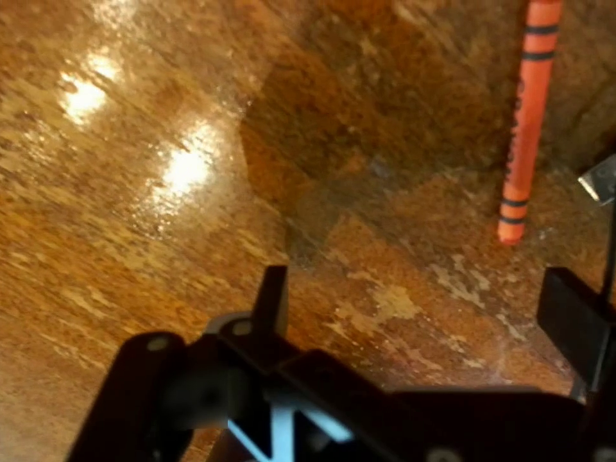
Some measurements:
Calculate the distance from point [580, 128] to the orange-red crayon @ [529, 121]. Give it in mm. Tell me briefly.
Taking depth into account, point [580, 128] and the orange-red crayon @ [529, 121] are 20 mm apart.
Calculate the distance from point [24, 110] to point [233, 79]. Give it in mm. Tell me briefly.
Taking depth into account, point [24, 110] and point [233, 79] are 64 mm apart.
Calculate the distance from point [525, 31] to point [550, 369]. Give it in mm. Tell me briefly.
Taking depth into account, point [525, 31] and point [550, 369] are 143 mm apart.
